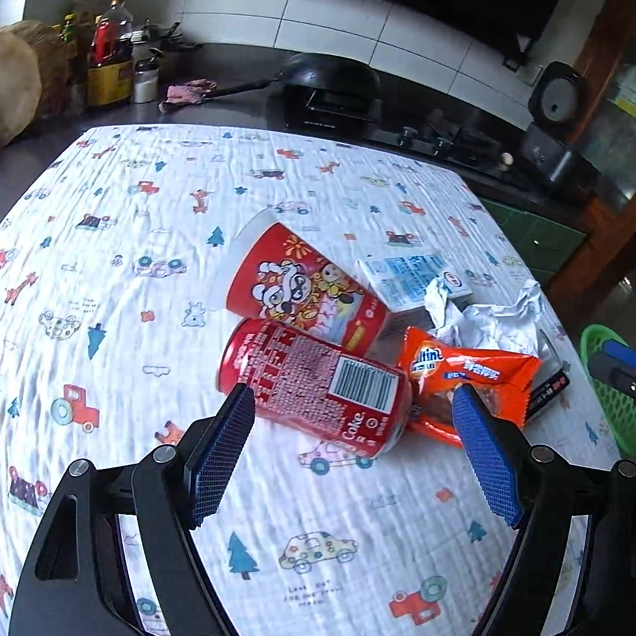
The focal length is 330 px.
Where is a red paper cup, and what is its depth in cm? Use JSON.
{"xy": [299, 290], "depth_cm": 21.3}
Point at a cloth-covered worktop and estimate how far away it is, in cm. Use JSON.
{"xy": [88, 280], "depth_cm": 22.7}
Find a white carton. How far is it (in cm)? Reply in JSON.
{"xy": [404, 274], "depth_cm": 29.2}
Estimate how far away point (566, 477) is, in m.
0.061
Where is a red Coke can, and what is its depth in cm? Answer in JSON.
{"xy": [320, 390], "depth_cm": 17.2}
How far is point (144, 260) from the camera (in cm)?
26.2
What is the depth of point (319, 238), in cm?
35.6
